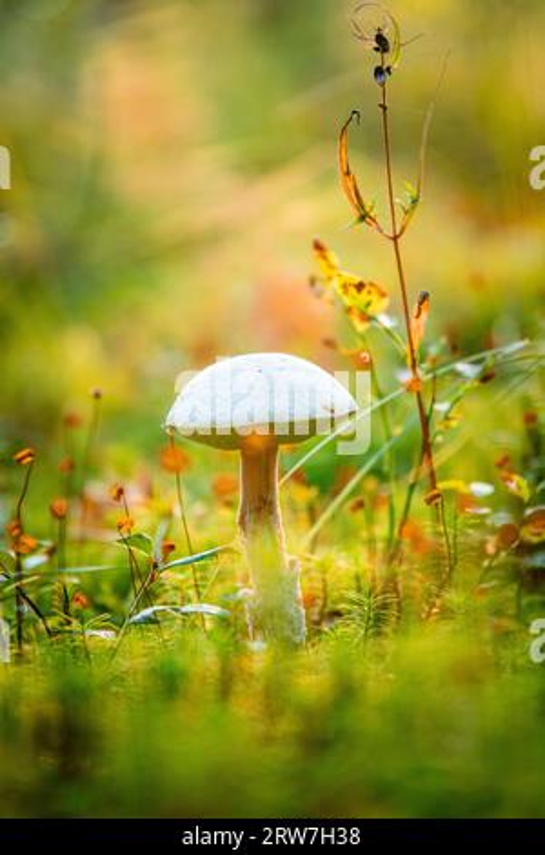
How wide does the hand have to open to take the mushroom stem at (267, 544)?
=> 1.3 centimeters
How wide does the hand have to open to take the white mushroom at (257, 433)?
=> 5.9 centimeters
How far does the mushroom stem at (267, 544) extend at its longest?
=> Roughly 7.1 centimeters at its longest.
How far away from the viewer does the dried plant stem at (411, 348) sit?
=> It's 43.9 centimeters away.
